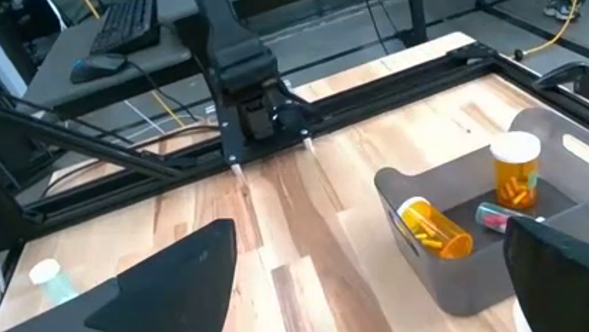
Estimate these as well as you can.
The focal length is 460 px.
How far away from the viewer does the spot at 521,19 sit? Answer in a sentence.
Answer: The z-distance from the camera to the spot at 521,19 is 2.822 m.
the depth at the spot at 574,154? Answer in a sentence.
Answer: The depth of the spot at 574,154 is 0.424 m.
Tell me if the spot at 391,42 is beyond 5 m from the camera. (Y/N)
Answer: N
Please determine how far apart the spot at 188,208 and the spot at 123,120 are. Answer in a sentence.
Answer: Measured point to point, the spot at 188,208 and the spot at 123,120 are 2.038 m apart.
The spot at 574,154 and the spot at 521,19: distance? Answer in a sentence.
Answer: As the crow flies, the spot at 574,154 to the spot at 521,19 is 2.834 m.
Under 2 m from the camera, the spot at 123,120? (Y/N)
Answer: N
